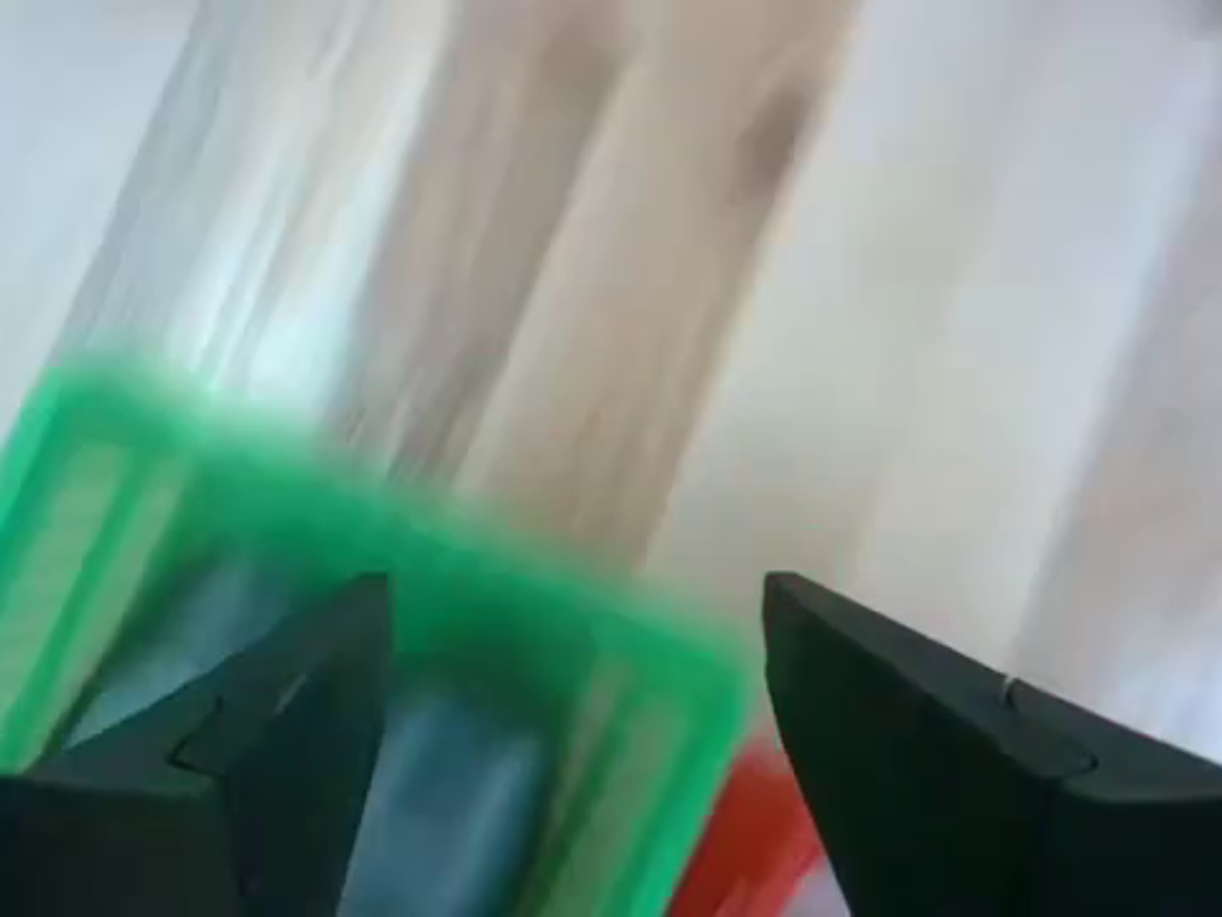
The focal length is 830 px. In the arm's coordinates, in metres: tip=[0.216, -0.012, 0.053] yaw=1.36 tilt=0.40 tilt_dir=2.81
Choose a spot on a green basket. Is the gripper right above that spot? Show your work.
Green basket: pixel (133, 482)
Where the gripper would land: (575, 596)
Gap right in the image ≈ -0.066 m
Gap up in the image ≈ 0.019 m
Image right, in the arm's axes = (cos(yaw), sin(yaw)) = (cos(1.36), sin(1.36)) = (0.209, 0.978)
Image up, in the arm's axes = (-sin(yaw), cos(yaw)) = (-0.978, 0.209)
Move = gap right * image right + gap up * image up = -0.066 * (0.209, 0.978) + 0.019 * (-0.978, 0.209) = (-0.032, -0.061) m
New position = tip + move = (0.216, -0.012) + (-0.032, -0.061) = (0.184, -0.073) m
Length of the move = sqrt((-0.032)^2 + (-0.061)^2) = 0.069 m
Lined up (within 0.02 m)? 0.069 >= 0.02, so no
